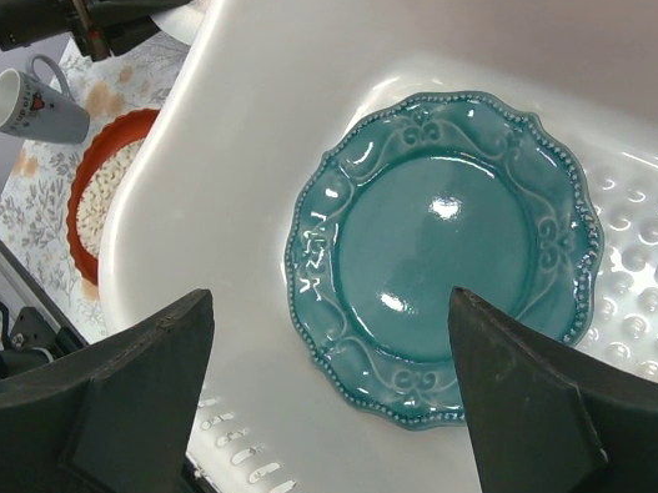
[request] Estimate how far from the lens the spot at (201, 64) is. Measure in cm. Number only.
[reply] 29.2
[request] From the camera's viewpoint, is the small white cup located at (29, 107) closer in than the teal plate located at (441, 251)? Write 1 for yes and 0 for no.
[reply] 0
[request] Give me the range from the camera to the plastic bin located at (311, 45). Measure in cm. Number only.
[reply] 32.2
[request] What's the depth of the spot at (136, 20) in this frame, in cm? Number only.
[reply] 40.1
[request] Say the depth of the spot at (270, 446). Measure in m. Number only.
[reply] 0.240
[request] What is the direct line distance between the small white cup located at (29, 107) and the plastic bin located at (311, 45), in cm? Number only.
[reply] 35.8
